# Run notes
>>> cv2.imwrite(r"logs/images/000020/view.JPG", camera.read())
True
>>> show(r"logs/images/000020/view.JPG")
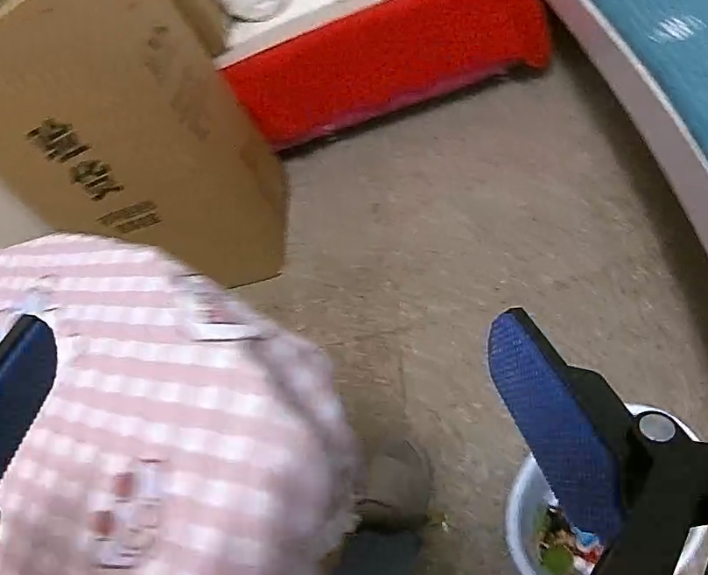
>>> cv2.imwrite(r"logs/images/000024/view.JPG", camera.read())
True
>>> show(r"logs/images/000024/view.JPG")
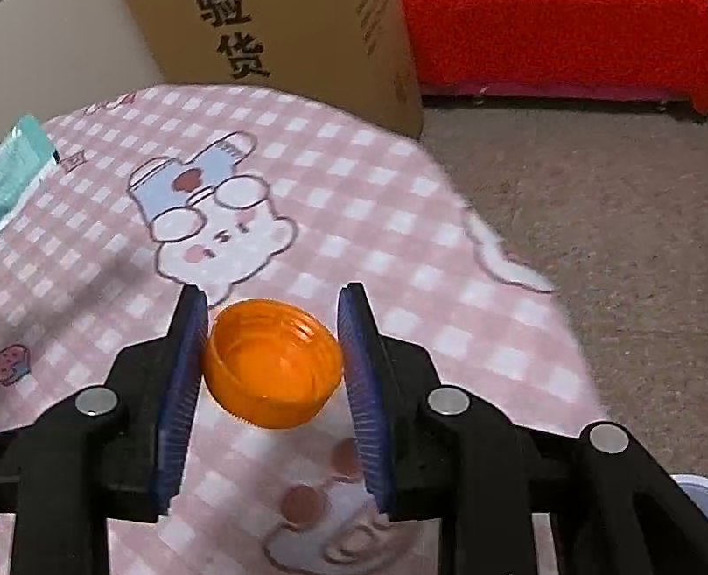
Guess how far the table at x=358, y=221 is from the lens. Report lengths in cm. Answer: ~25.9 cm
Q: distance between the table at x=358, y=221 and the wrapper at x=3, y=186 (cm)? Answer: ~16.1 cm
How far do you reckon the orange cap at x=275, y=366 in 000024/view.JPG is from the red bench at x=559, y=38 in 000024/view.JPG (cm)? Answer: ~120.2 cm
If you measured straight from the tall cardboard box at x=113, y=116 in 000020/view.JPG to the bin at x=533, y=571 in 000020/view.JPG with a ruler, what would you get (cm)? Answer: ~97.6 cm
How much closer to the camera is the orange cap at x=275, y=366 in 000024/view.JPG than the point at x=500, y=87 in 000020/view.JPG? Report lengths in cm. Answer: 120.9 cm
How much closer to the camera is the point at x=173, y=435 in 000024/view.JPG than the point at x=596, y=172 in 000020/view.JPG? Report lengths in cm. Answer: 100.1 cm
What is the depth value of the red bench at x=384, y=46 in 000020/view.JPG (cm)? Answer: ~117.8 cm
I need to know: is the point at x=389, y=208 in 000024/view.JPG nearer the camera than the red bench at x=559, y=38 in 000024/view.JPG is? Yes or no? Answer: yes
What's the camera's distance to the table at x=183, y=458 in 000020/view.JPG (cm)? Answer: ~25.5 cm
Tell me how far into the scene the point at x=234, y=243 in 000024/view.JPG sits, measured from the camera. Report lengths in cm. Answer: ~26.9 cm
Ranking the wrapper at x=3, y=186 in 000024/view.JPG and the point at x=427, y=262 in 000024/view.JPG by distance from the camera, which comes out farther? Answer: the point at x=427, y=262 in 000024/view.JPG
